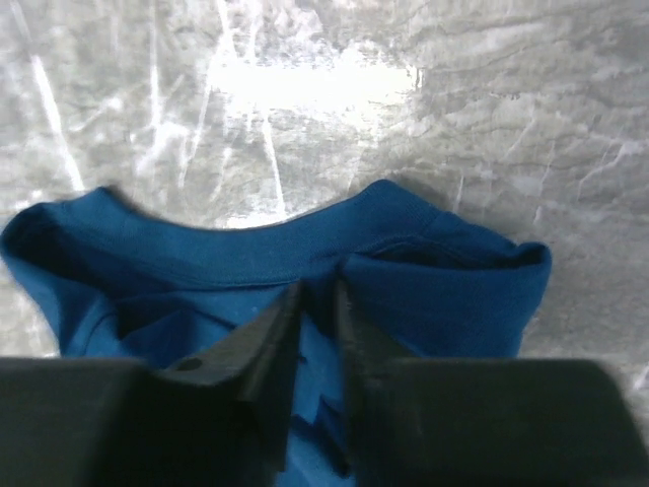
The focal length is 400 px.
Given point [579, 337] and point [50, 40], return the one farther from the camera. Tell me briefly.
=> The more distant is point [50, 40].
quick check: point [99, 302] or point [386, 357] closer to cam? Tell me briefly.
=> Point [386, 357] is nearer the lens.
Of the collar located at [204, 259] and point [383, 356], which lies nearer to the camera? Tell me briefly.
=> Looks like point [383, 356].
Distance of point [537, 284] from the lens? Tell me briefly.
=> Estimated at 12.5 cm.
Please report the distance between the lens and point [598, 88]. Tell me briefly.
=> About 10.7 cm.
